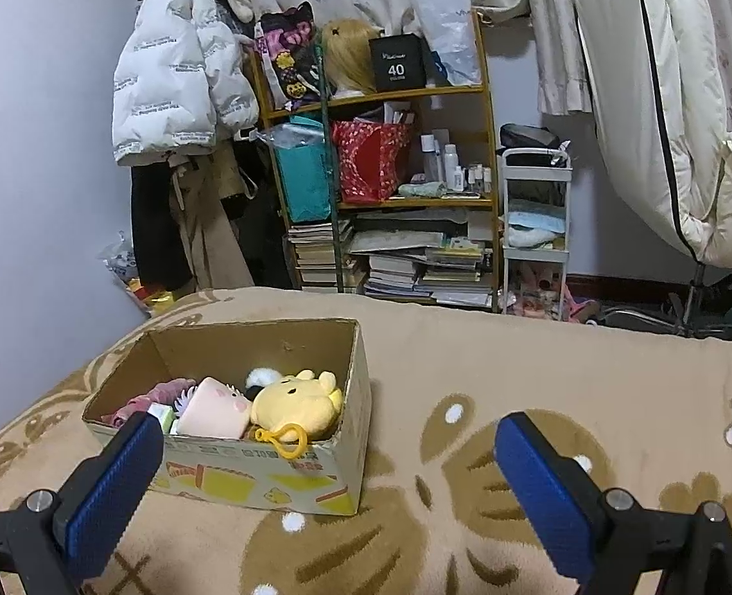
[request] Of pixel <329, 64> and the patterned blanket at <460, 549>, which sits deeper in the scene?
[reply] Pixel <329, 64>.
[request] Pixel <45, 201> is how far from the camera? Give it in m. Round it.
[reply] 0.98 metres.
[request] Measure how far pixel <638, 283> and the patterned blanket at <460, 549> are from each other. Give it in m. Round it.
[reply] 1.39 metres.
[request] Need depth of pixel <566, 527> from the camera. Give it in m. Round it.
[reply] 0.07 metres.
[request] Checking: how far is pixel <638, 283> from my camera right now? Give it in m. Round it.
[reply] 1.24 metres.
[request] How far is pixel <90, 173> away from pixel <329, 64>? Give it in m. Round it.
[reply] 0.91 metres.
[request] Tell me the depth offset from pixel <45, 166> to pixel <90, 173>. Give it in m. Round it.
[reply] 0.16 metres.
